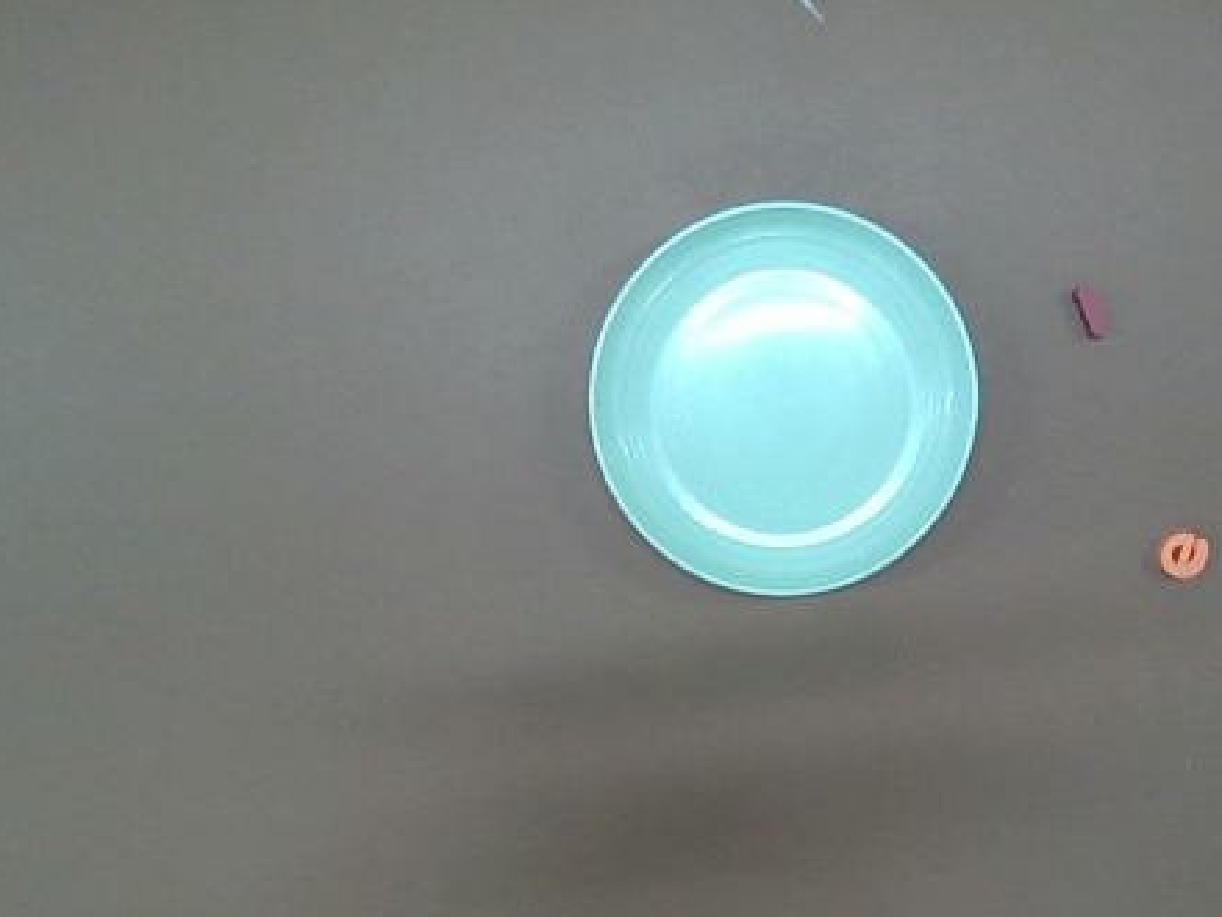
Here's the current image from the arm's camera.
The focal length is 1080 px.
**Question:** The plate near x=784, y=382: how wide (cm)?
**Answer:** 19.6

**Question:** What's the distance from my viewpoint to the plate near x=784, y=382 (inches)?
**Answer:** 22.1

